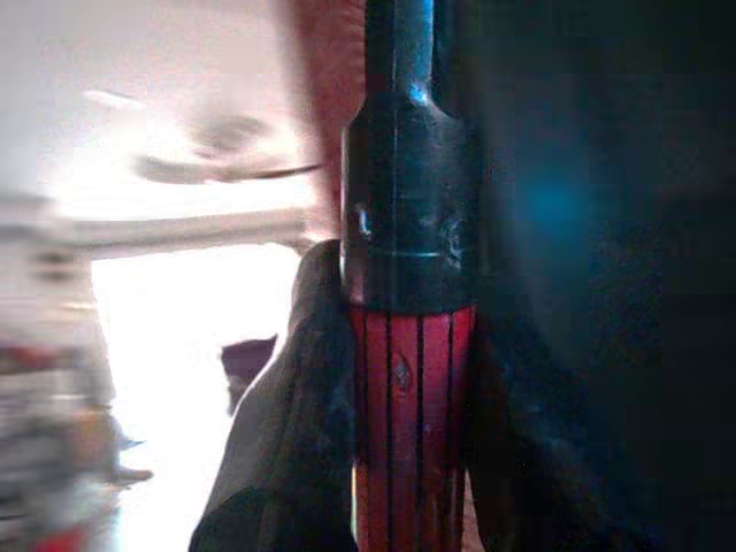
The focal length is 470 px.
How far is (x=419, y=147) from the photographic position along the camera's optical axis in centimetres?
6.5

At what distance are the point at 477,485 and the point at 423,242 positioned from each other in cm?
3.8

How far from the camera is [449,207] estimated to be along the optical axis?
67 millimetres

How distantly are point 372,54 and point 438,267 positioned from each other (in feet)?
0.102

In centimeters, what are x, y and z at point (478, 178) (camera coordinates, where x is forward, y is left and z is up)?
(6.9, -1.6, 1.4)

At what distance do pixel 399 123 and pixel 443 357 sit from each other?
0.116ft

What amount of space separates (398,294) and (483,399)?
2.0 centimetres

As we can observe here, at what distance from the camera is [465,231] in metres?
0.068

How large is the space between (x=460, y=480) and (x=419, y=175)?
1.99 inches

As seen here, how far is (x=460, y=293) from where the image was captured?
0.070 meters

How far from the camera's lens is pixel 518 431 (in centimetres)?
5.9

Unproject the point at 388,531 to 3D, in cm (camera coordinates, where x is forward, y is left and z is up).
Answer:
(7.9, -0.3, -4.4)

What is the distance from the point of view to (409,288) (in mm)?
70

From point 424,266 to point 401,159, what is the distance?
0.016 meters

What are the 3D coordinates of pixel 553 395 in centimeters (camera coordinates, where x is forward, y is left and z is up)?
(6.0, -2.3, -1.6)

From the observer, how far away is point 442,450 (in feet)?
0.249

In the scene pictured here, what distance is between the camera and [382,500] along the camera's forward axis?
0.078 metres

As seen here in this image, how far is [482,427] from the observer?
2.69 inches
